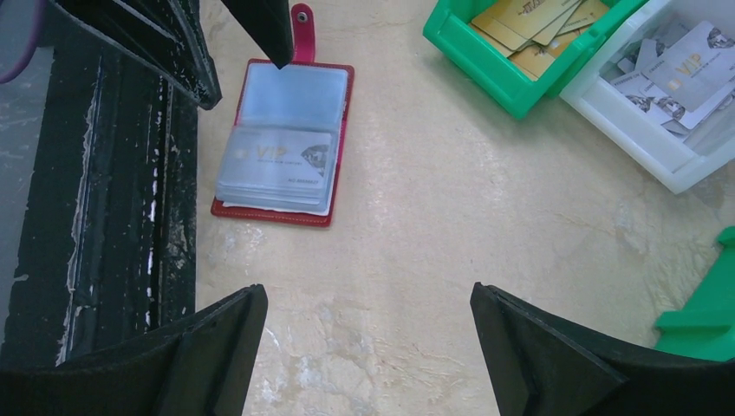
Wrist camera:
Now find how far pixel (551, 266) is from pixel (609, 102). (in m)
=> 0.138
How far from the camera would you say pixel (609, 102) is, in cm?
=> 29.6
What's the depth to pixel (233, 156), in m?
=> 0.323
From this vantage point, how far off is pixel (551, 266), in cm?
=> 30.0
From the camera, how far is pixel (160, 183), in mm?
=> 333
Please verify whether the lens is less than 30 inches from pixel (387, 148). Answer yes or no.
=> Yes
